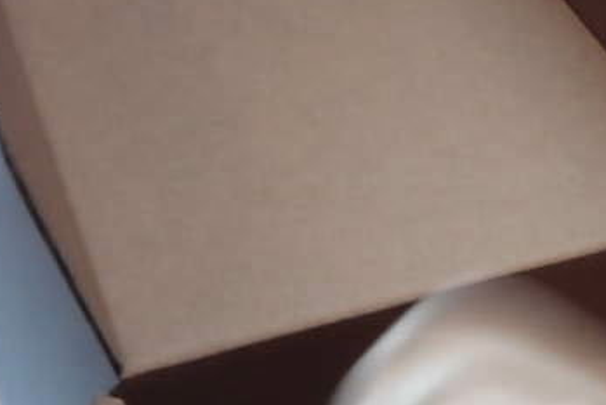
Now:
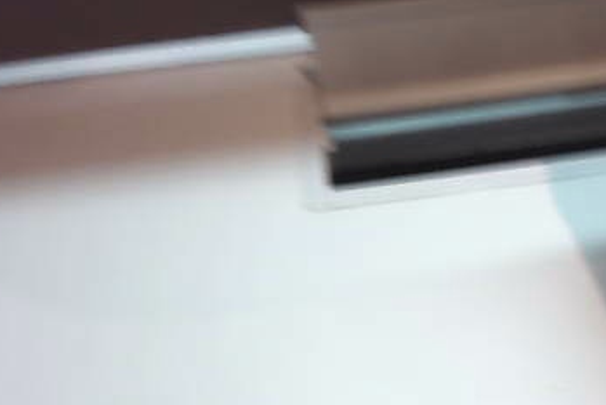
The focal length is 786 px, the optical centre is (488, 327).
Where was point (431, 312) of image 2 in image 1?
out of view
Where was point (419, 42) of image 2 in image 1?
out of view
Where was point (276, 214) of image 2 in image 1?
out of view
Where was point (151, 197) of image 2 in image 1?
out of view
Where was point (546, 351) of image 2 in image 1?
out of view
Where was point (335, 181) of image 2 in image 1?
out of view
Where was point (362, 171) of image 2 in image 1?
out of view
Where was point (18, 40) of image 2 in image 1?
out of view
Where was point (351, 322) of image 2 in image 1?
out of view
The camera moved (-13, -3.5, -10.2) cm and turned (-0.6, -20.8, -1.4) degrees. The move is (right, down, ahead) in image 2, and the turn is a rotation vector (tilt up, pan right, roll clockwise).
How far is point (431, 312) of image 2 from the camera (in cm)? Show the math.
Match in image 1: out of view, so can't triangulate
Depth by eye ~ 40.4 cm
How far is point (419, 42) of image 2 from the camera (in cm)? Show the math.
Match in image 1: out of view, so can't triangulate
Depth by eye ~ 49.6 cm
